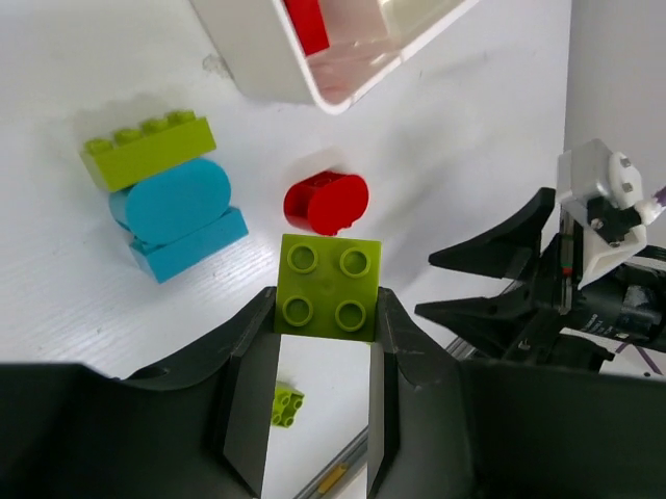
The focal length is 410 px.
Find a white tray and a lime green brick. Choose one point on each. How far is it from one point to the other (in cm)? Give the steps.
White tray: at (261, 73), depth ≈ 23.1 cm
Lime green brick: at (328, 286), depth ≈ 12.7 cm
Difference across the image ≈ 11.9 cm
Depth difference = 23.1 - 12.7 = 10.4 cm
Straight-line distance = √(difference across the image² + depth difference²) = √(11.9² + 10.4²) = 15.8 cm
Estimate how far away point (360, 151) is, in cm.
35.6
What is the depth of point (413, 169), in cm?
41.2
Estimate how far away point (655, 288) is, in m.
0.269
